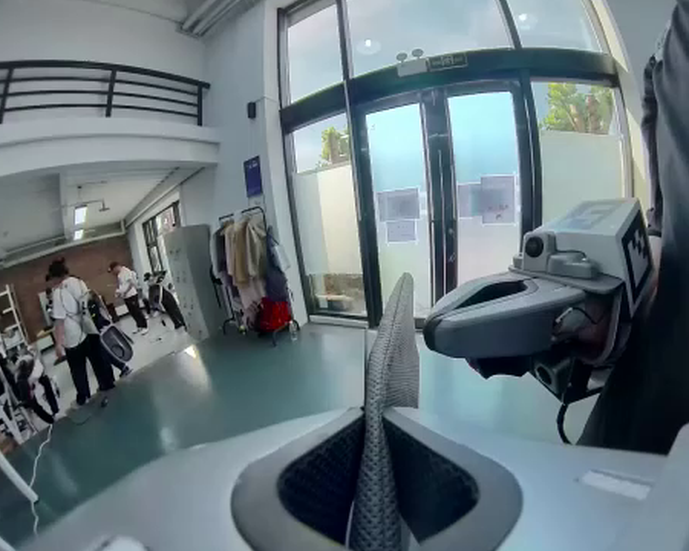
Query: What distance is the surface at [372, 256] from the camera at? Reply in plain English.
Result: Looks like 240cm.
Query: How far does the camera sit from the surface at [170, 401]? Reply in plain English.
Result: I'd estimate 162cm.
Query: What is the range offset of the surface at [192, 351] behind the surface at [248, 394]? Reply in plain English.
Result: By about 86cm.
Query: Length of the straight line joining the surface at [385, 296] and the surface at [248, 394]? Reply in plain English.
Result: About 163cm apart.
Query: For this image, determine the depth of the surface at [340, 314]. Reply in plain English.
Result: That's 283cm.
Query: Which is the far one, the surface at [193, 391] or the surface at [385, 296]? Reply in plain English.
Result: The surface at [385, 296], by depth.
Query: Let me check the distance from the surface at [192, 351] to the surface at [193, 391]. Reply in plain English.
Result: They're about 97cm apart.
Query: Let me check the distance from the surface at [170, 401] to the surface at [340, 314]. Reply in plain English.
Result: About 202cm.
